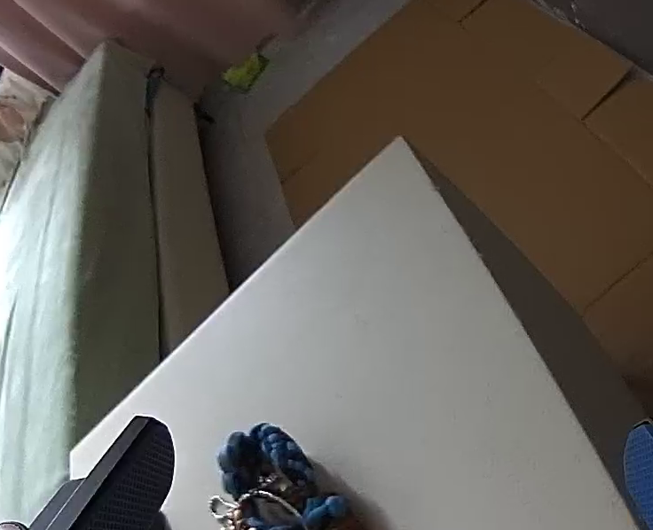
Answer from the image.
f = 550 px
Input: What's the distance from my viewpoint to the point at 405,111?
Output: 1.070 m.
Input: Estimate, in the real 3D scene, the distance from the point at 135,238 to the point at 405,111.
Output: 0.578 m.
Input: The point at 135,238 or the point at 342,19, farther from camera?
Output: The point at 342,19.
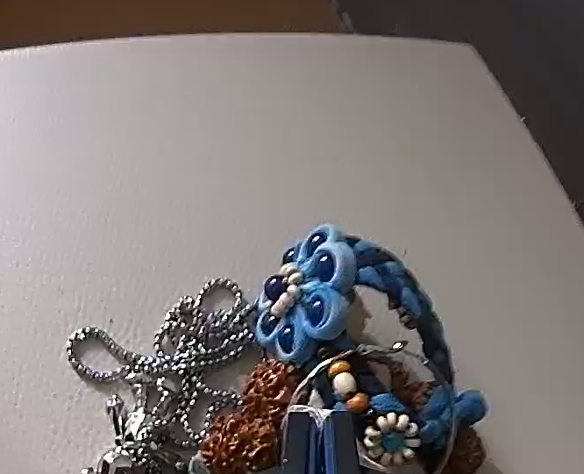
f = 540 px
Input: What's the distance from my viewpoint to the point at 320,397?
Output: 0.132 m.
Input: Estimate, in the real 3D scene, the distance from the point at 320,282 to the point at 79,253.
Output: 0.080 m.
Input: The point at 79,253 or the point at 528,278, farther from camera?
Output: The point at 528,278.
